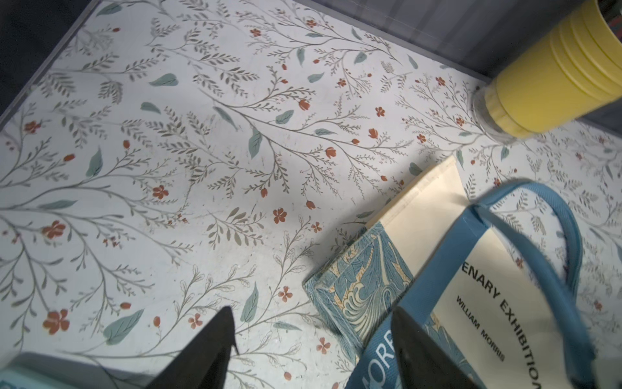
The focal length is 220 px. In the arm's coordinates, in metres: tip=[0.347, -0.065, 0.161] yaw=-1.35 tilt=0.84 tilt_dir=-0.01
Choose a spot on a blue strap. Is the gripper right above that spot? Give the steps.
Blue strap: pixel (420, 300)
Going straight down, the gripper lands at: (277, 293)
Gap right in the image ≈ 0.153 m
Gap up in the image ≈ -0.008 m
Image right, in the arm's axes = (cos(yaw), sin(yaw)) = (cos(-1.35), sin(-1.35)) = (0.219, -0.976)
Image up, in the arm's axes = (-sin(yaw), cos(yaw)) = (0.976, 0.219)
Move = gap right × image right + gap up × image up = 0.153 × (0.219, -0.976) + (-0.008) × (0.976, 0.219) = (0.026, -0.151) m
Target = tip + move = (0.347, -0.065) + (0.026, -0.151) = (0.373, -0.216) m
Length of the move = √(0.026² + (-0.151)²) = 0.153 m
Lined up (within 0.02 m)? 0.153 ≥ 0.02, so no
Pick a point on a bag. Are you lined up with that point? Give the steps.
Bag: pixel (469, 239)
Going straight down, the gripper lands at: (277, 293)
Gap right in the image ≈ 0.247 m
Gap up in the image ≈ 0.057 m
Image right, in the arm's axes = (cos(yaw), sin(yaw)) = (cos(-1.35), sin(-1.35)) = (0.219, -0.976)
Image up, in the arm's axes = (-sin(yaw), cos(yaw)) = (0.976, 0.219)
Move = gap right × image right + gap up × image up = 0.247 × (0.219, -0.976) + 0.057 × (0.976, 0.219) = (0.110, -0.229) m
Target = tip + move = (0.347, -0.065) + (0.110, -0.229) = (0.457, -0.294) m
Length of the move = √(0.110² + (-0.229)²) = 0.254 m
Lined up (within 0.02 m)? 0.254 ≥ 0.02, so no
